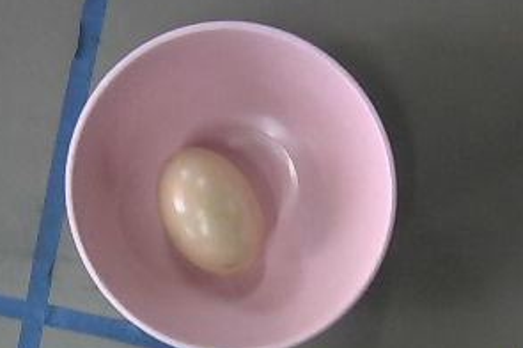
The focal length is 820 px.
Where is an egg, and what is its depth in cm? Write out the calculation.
Pixel: (206, 199)
Opposite edges: (179, 150), (240, 273)
Size in pixels = √((240 − 179)² + (273 − 150)²) = 137 px
Real size ≈ 6.1 cm
Depth = focal length × real size ÷ size in pixels = 820 × 6.1 ÷ 137 = 36.5 cm
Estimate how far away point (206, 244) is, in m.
0.364
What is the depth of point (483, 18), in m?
0.378
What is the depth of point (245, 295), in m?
0.378
